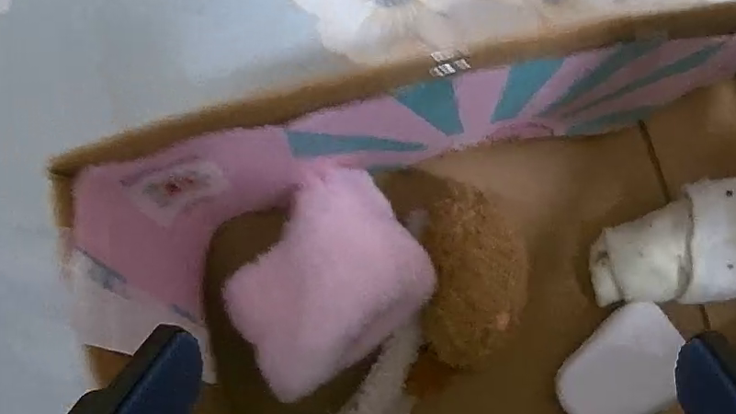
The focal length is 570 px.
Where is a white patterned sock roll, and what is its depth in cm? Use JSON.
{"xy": [698, 244], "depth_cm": 23.1}
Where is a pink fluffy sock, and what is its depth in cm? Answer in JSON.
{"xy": [331, 290], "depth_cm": 19.6}
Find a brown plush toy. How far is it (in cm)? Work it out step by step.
Pixel: (469, 271)
Opposite edges: (471, 185), (478, 364)
Apparent span = √((478 − 471)² + (364 − 185)²) = 179 px
True span ≈ 7.2 cm
Distance = focal length × true span / apparent span = 570 × 7.2 / 179 = 22.9 cm
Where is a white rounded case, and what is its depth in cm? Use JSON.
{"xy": [616, 368], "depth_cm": 23.9}
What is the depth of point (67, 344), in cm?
19.4
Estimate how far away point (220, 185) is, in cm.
18.7
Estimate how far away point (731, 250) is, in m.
0.23
